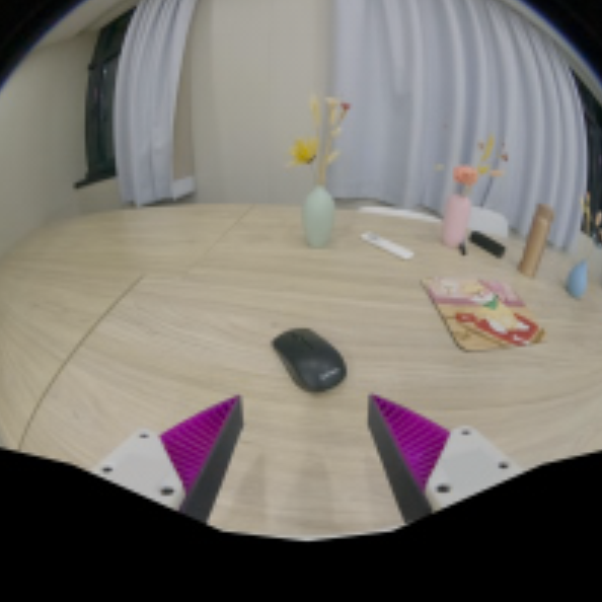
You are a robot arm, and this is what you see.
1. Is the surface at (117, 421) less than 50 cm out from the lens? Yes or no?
yes
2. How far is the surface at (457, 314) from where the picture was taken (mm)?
404 mm.
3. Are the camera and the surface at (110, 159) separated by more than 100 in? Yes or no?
no
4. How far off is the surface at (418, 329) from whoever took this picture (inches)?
It's roughly 14.9 in from the lens.
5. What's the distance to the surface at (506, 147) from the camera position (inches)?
That's 32.4 in.
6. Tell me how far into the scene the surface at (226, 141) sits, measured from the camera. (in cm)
Approximately 109.0 cm.
